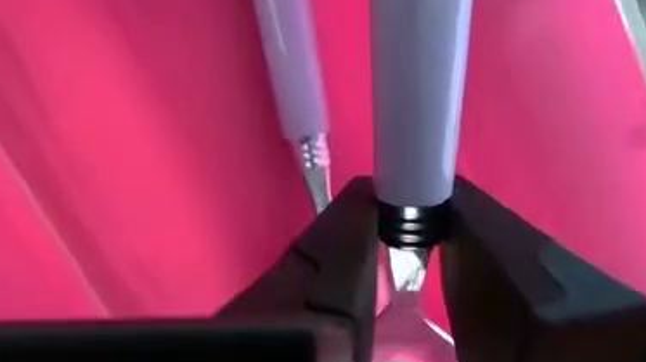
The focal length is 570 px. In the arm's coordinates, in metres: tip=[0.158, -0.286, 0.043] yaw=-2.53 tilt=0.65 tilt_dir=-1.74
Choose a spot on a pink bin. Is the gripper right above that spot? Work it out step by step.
Pink bin: pixel (35, 113)
Going straight down, the gripper lands at: (308, 187)
Error right in the picture ≈ -0.066 m
Error up in the picture ≈ 0.018 m
Picture right, in the arm's axes = (cos(yaw), sin(yaw)) = (cos(-2.53), sin(-2.53)) = (-0.819, -0.574)
Picture up, in the arm's axes = (-sin(yaw), cos(yaw)) = (0.574, -0.819)
Move = error right × picture right + error up × picture up = -0.066 × (-0.819, -0.574) + 0.018 × (0.574, -0.819) = (0.064, 0.023) m
Goal = tip + move = (0.158, -0.286) + (0.064, 0.023) = (0.222, -0.263) m
Distance to move = √(0.064² + 0.023²) = 0.068 m
Lined up (within 0.02 m)? 0.068 ≥ 0.02, so no
